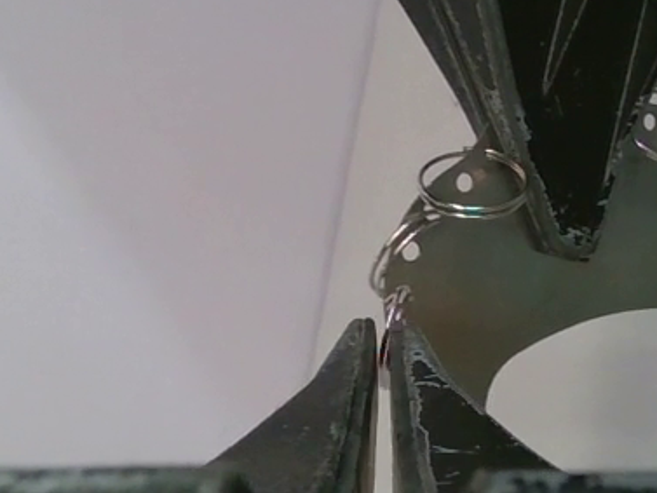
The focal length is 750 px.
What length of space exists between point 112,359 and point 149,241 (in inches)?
4.84

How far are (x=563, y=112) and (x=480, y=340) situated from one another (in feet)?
0.17

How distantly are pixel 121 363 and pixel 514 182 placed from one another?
0.64 m

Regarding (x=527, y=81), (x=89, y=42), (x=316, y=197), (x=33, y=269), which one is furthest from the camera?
(x=316, y=197)

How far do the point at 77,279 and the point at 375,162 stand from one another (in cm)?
33.6

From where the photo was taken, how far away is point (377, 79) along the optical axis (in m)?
0.91

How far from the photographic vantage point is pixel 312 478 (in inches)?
2.97

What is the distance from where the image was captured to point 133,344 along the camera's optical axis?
74.9cm

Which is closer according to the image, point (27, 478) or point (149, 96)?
point (27, 478)

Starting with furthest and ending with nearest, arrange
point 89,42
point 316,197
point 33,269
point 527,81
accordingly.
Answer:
point 316,197
point 89,42
point 33,269
point 527,81

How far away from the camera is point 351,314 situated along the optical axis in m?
0.79

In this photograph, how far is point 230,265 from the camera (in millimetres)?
814

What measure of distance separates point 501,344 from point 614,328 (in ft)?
1.15

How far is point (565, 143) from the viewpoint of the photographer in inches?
6.17

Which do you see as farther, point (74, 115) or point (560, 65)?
point (74, 115)

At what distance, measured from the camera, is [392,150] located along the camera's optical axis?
820 millimetres

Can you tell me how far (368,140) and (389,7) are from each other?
0.19 m

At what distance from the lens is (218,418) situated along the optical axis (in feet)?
2.55

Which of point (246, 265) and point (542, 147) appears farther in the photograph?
point (246, 265)

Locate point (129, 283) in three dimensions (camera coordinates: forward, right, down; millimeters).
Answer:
(758, -194, 36)

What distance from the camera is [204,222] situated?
0.81 metres

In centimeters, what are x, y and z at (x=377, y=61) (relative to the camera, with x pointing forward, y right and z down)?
(92.4, 6.2, -22.8)

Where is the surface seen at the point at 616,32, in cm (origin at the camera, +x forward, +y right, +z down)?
(15.5, 6.2, -4.6)
